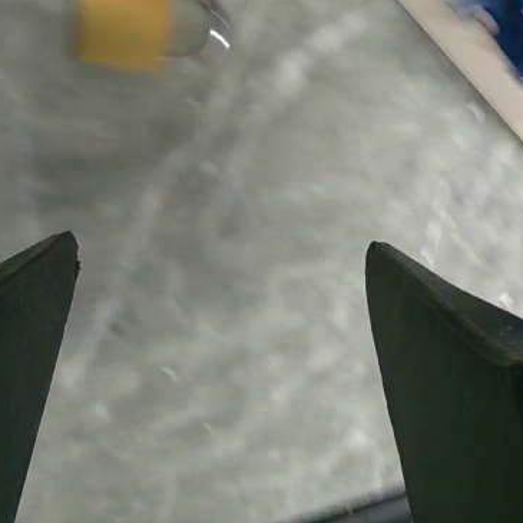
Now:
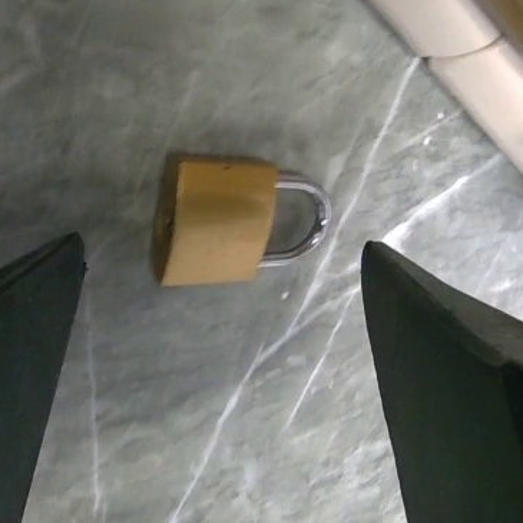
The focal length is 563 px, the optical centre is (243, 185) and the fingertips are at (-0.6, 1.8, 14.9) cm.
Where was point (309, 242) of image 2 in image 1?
[208, 51]
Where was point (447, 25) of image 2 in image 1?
out of view
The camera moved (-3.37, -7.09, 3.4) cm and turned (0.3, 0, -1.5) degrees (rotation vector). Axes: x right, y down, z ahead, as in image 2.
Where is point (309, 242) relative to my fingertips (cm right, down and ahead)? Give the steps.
In image 1: (208, 51)
Lens distortion: small
Without the rotation = (208, 51) rotated by (-0.3, 0, 1.5) degrees = (212, 53)
Disparity in y = 53 - 242 = -189 px
Pixels from centre = 53 - 185 = -132 px
Depth = (focal length * move down - pixels from centre * move ahead) / disparity = (563 * (-7.09) - (-132) * 3.4) / (-189) = (-3991.67 - (-448.8)) / (-189) = -3542.87 / (-189) = 18.7 cm
Right of the camera = (x - centre x) * depth / focal length = (309 - 243) * 18.7 / 563 = 2.2 cm
Down from the camera = (y - centre y) * depth / focal length = (242 - 185) * 18.7 / 563 = 1.9 cm
From the fingertips = (right, down, depth) - fingertips = (2.2, 1.9, 18.7) - (-0.6, 1.8, 14.9) = (2.8, 0.1, 3.8) cm
If I closed now, would that point be between the fingertips? no
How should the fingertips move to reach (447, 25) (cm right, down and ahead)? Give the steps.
In image 1: out of view, so can't triangulate
Depth ≈ 16.0 cm
Right of the camera = (x - centre x) * depth / focal length = (447 - 243) * 16.0 / 563 = 5.8 cm
Down from the camera = (y - centre y) * depth / focal length = (25 - 185) * 16.0 / 563 = -4.5 cm
From the fingertips = (right, down, depth) - fingertips = (5.8, -4.5, 16.0) - (-0.6, 1.8, 14.9) = (6.4, -6.3, 1.1) cm
If I closed now, would that point be between the fingertips? no
